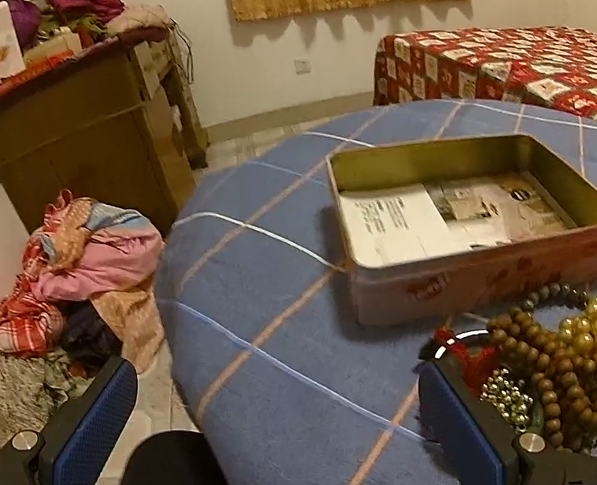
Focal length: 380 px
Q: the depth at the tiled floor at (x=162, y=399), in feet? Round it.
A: 3 feet
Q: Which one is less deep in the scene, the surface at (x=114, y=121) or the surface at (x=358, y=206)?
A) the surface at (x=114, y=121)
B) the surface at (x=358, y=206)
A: B)
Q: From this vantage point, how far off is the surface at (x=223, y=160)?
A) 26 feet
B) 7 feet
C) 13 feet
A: B)
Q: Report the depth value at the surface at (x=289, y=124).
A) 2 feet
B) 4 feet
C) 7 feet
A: C)
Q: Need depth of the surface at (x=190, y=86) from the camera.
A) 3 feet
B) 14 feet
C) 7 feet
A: C)
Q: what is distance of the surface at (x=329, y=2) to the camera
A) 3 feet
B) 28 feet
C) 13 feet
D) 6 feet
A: D)
